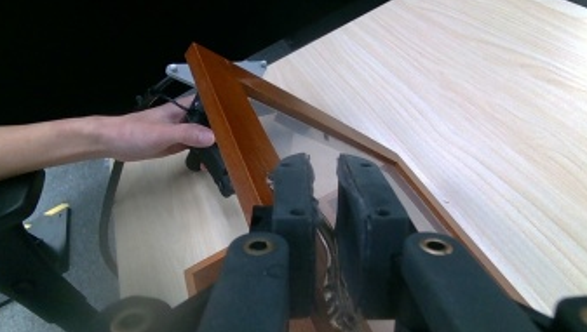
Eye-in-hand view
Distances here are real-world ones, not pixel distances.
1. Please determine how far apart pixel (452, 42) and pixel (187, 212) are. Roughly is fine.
I get 0.38 m.
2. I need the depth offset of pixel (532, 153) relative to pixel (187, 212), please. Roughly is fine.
Around -0.09 m, I think.
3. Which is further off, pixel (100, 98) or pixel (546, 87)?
That would be pixel (100, 98).
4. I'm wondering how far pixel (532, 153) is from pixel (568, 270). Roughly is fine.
I'd say 0.11 m.
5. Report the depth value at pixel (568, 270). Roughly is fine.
Approximately 0.28 m.
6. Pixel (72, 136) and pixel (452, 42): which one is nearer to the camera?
Pixel (72, 136).
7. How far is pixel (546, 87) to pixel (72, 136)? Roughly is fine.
I'd say 0.49 m.
